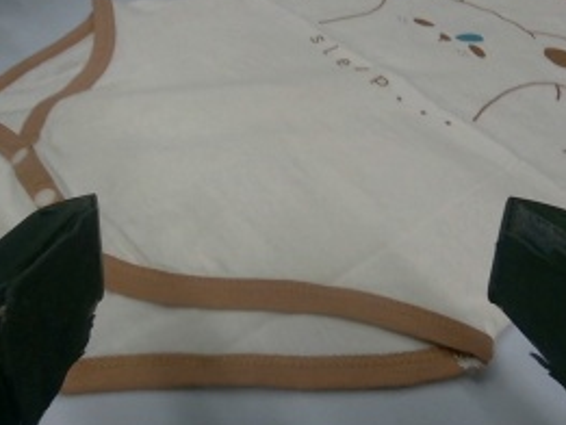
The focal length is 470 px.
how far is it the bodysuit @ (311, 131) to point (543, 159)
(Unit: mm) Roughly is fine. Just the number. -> 108
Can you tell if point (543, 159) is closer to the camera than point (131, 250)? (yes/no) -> No
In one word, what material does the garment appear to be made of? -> Fabric
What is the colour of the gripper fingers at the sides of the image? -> Very dark green, nearly black
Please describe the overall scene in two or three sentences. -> A cream-coloured garment with brown edging lies flat on a pale surface, with a printed word and a simple drawing on its front. Two dark gripper fingers enter the view from the left and right edges.
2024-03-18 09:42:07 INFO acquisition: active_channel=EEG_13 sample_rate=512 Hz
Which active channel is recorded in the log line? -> EEG_13
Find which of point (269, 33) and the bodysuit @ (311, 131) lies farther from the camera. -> point (269, 33)
